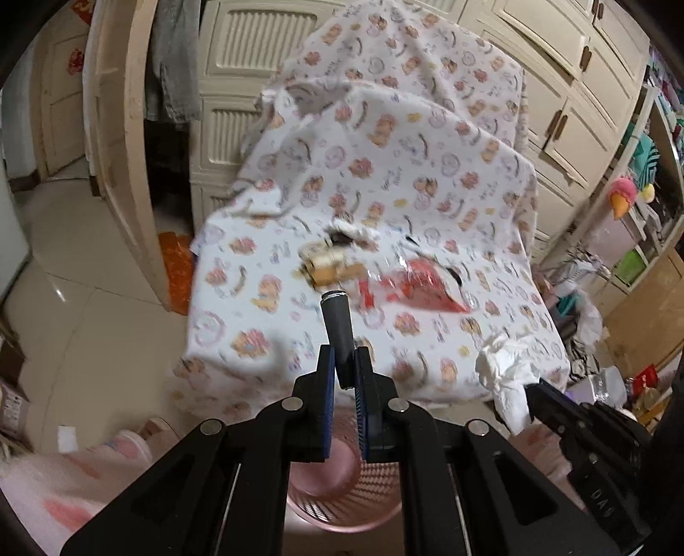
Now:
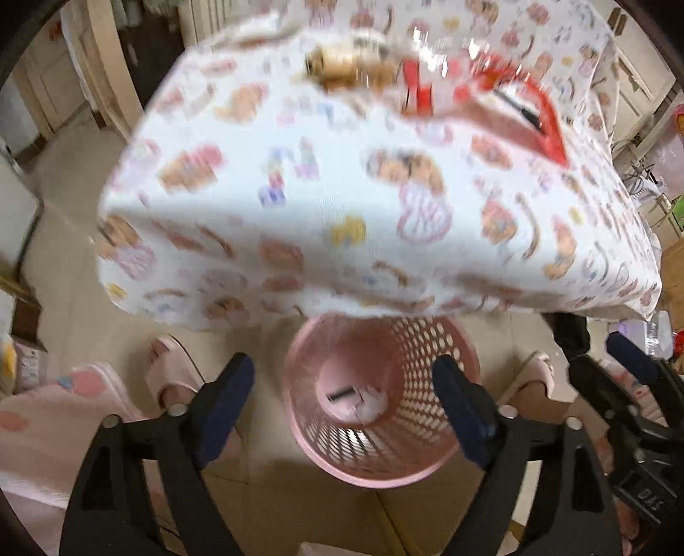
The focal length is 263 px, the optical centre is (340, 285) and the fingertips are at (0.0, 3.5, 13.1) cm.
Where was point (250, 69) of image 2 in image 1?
[264, 254]
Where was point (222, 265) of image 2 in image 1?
[249, 387]
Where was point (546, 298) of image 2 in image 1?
[448, 399]
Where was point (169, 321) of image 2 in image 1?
[200, 414]
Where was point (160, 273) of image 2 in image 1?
[210, 388]
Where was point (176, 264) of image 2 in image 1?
[221, 383]
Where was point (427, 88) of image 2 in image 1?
[371, 295]
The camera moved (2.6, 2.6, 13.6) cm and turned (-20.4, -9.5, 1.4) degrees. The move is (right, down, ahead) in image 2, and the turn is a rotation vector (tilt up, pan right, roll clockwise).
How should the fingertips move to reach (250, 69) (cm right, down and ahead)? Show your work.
Match in image 1: (264, 254)
Lens distortion: too large to triangulate
Depth by eye ≈ 13.8 cm
Right of the camera ≈ -6.7 cm
Down from the camera ≈ -16.0 cm
Offset = (right, down, depth) − fingertips = (-6.7, -16.0, 13.8) − (0.0, 3.5, 13.1) = (-6.7, -19.5, 0.7) cm
Between the fingers? no
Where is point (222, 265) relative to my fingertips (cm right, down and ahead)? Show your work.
Match in image 1: (249, 387)
Lens distortion: significant, but it mostly cancels in the depth
Without the rotation = (249, 387) rotated by (20.4, 9.5, -1.4) degrees = (301, 288)
Disparity in x = 301 − 222 = 79 px
Pixels from centre = 301 − 340 = -39 px
Depth = (focal length × move right − pixels from centre × move ahead) / disparity = (263 × 2.6 − (-39) × 13.6) / 79 = (683.8 − (-530.4)) / 79 = 1214.2 / 79 = 15.4 cm
Right of the camera ≈ -7.4 cm
Down from the camera ≈ -1.2 cm
Offset = (right, down, depth) − fingertips = (-7.4, -1.2, 15.4) − (0.0, 3.5, 13.1) = (-7.4, -4.7, 2.3) cm
Between the fingers? no
